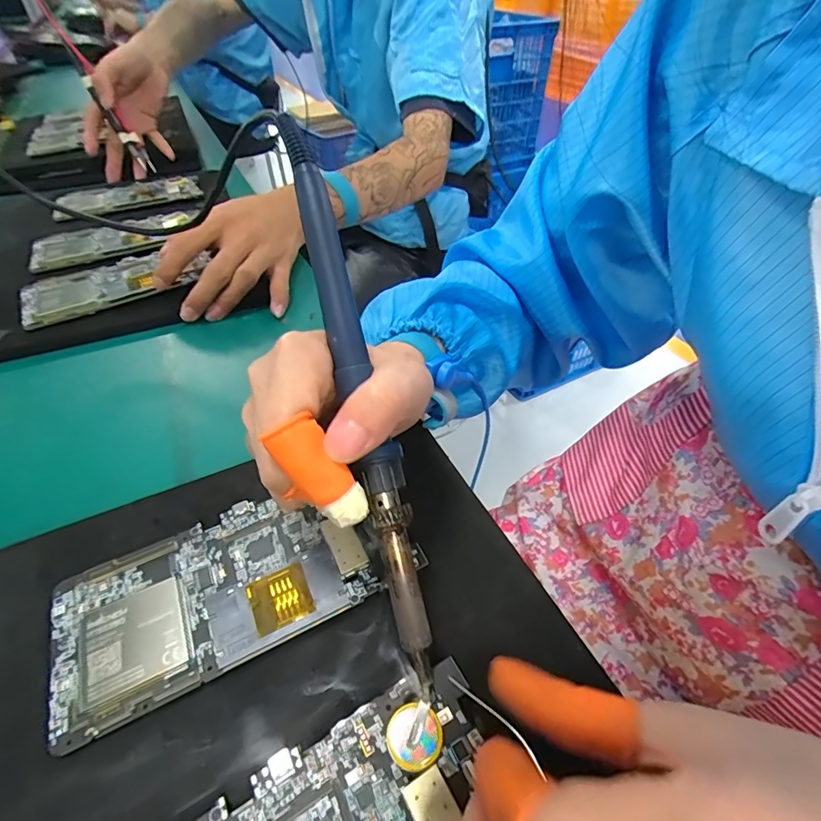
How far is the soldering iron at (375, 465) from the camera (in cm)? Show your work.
Opposite edges: (287, 114), (426, 704)
True size across the line of sight ≈ 24.3 cm
Apparent size = √((426 - 287)² + (704 - 114)²) = 606 px
Focal length ≈ 450 px
Depth = focal length × true size / apparent size = 450 × 24.3 / 606 = 18.0 cm
